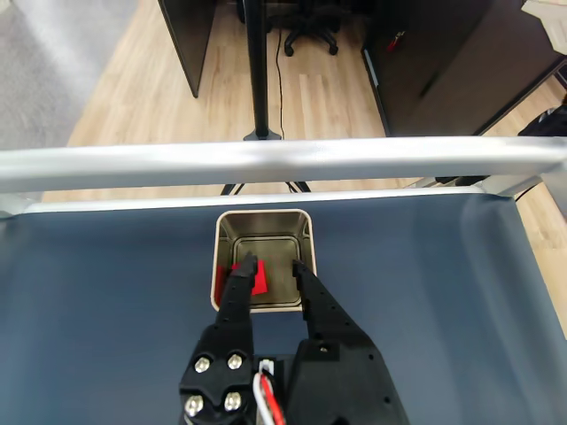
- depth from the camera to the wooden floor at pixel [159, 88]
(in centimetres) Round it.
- approx. 131 centimetres
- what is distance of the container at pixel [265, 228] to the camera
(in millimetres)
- approx. 199 millimetres
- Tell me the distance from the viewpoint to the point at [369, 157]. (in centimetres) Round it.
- approx. 19 centimetres
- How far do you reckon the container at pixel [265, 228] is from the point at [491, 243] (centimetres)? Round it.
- approx. 27 centimetres
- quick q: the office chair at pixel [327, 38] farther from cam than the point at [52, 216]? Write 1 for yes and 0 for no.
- 1
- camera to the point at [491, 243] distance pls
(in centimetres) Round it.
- approx. 25 centimetres
